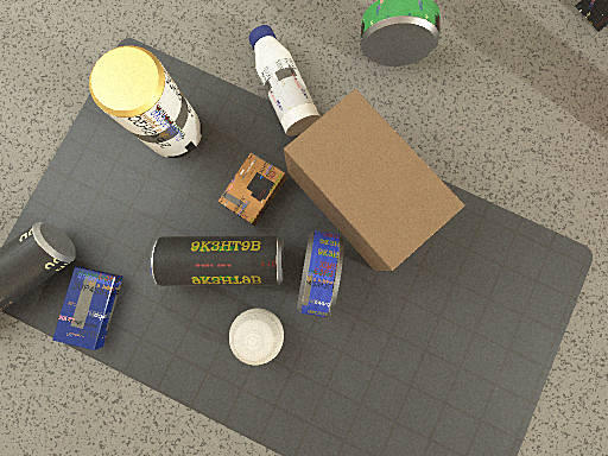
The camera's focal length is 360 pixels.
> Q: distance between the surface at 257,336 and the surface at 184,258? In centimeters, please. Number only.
10.6
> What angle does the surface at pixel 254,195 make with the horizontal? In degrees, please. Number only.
0
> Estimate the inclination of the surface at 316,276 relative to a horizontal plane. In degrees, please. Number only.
4
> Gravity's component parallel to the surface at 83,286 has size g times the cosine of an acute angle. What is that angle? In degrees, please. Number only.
90
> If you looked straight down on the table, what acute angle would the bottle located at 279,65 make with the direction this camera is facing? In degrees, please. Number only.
23
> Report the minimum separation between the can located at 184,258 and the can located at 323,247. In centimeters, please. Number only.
1.9
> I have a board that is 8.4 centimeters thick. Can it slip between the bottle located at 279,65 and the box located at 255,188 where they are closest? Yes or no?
No.
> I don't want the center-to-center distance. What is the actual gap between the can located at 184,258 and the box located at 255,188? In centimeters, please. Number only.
1.4
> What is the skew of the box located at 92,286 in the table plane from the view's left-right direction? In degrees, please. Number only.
77
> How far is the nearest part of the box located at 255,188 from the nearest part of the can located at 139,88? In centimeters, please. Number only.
6.4
